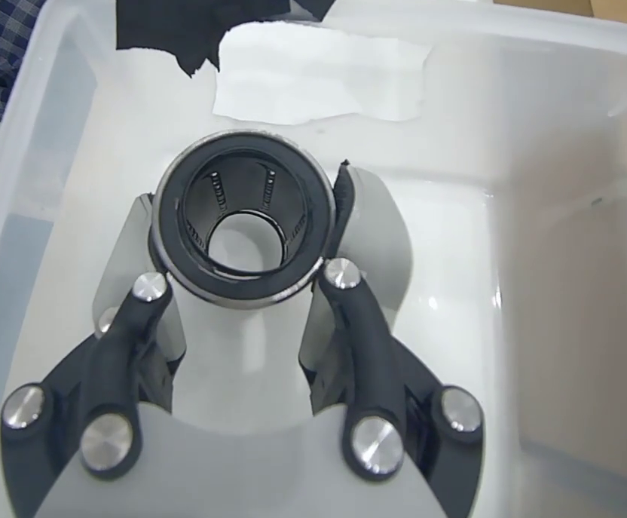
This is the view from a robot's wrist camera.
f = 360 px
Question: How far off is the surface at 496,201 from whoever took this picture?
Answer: ~19.2 centimeters.

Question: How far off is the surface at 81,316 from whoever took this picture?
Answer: ~15.7 centimeters.

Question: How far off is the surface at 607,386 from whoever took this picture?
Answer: ~13.5 centimeters.

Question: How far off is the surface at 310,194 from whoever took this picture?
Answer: ~10.7 centimeters.

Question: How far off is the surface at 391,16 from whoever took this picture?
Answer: ~9.3 centimeters.

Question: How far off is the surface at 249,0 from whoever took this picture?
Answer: ~8.8 centimeters.

